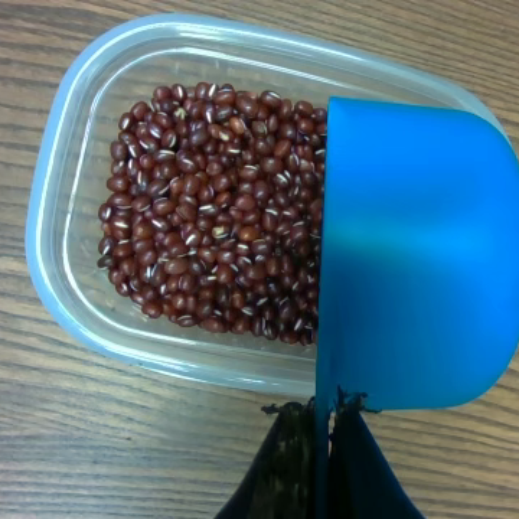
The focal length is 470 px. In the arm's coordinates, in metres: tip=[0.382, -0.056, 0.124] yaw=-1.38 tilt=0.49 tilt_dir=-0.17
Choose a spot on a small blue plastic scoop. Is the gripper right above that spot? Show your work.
Small blue plastic scoop: at (423, 260)
Where the gripper would land: (296, 363)
Error right in the picture ~ 0.027 m
Error up in the picture ~ 0.035 m
Picture right, in the arm's axes = (cos(yaw), sin(yaw)) = (cos(-1.38), sin(-1.38)) = (0.190, -0.982)
Picture up, in the arm's axes = (-sin(yaw), cos(yaw)) = (0.982, 0.190)
Move = error right * picture right + error up * picture up = 0.027 * (0.190, -0.982) + 0.035 * (0.982, 0.190) = (0.040, -0.020) m
Target = tip + move = (0.382, -0.056) + (0.040, -0.020) = (0.422, -0.076) m
Length of the move = sqrt(0.040**2 + (-0.020)**2) = 0.045 m
Lined up (within 0.02 m)? 0.045 >= 0.02, so no
